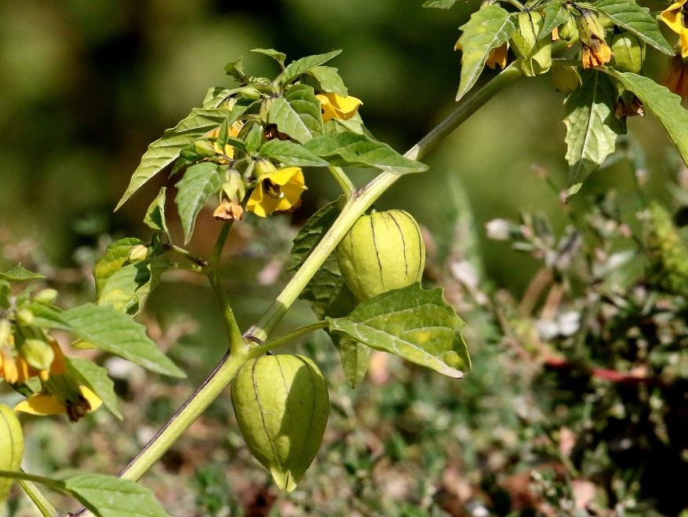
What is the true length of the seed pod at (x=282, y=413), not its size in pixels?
around 1.2 in

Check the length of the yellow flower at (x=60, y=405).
around 0.8 in

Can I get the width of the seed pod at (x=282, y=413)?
around 0.8 in

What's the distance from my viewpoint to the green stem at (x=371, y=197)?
around 14.5 in

